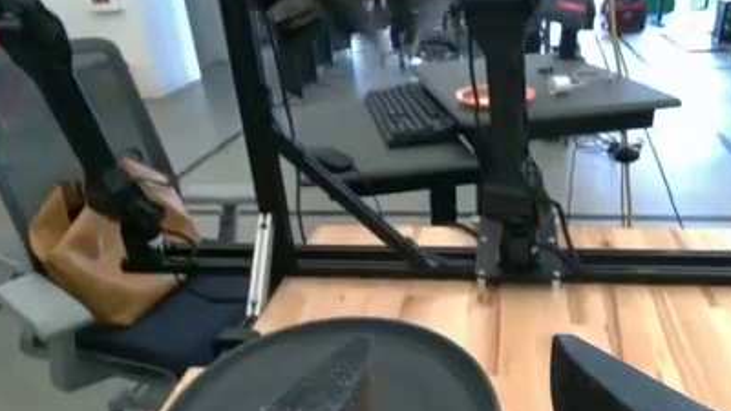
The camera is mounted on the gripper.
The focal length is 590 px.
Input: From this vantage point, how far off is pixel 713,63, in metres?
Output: About 5.308 m from the camera.
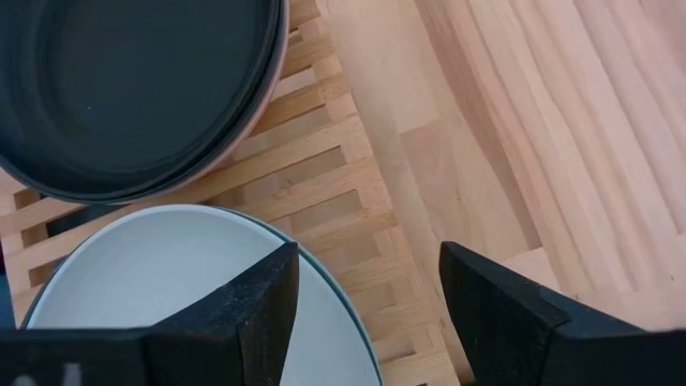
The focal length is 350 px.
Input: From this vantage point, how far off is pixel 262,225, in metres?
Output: About 0.150 m from the camera.
